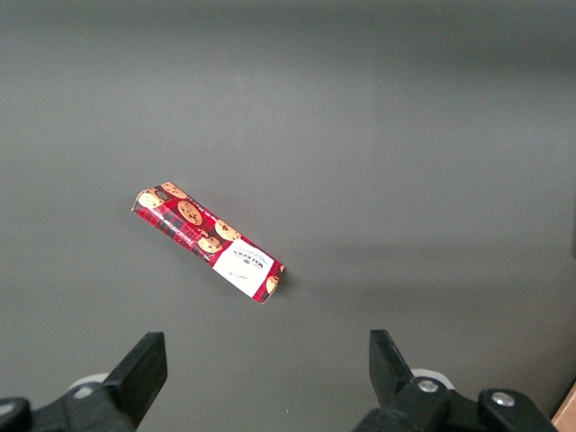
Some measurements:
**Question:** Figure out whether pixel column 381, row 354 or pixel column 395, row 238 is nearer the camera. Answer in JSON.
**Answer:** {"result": "pixel column 381, row 354"}

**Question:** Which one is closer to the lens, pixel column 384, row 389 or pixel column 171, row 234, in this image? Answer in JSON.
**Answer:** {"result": "pixel column 384, row 389"}

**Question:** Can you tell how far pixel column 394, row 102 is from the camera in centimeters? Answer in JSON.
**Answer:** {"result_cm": 52.5}

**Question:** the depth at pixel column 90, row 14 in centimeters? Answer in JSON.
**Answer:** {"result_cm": 50.6}

